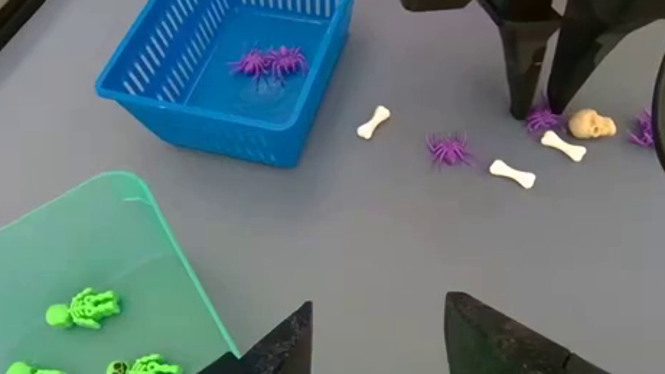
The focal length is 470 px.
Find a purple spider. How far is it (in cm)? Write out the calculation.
Position in the image: (450, 150)
Edges: (429, 149), (468, 149)
Span in pixels = 468 - 429 = 39 px
True span: about 2.3 cm
Depth = focal length * true span / span in pixels = 470 * 2.3 / 39 = 27.7 cm
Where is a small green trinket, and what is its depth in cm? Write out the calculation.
Position in the image: (94, 306)
Edges: (51, 306), (120, 309)
Span in pixels = sqrt((120 - 51)^2 + (309 - 306)^2) = 69 px
True span: about 3.4 cm
Depth = focal length * true span / span in pixels = 470 * 3.4 / 69 = 23.2 cm
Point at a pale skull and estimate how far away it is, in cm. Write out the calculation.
Position in the image: (590, 126)
Edges: (569, 124), (613, 124)
Span in pixels = 613 - 569 = 44 px
True span: about 2.5 cm
Depth = focal length * true span / span in pixels = 470 * 2.5 / 44 = 26.7 cm
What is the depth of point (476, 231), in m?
0.252
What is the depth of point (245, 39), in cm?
32.4
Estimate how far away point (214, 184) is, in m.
0.277
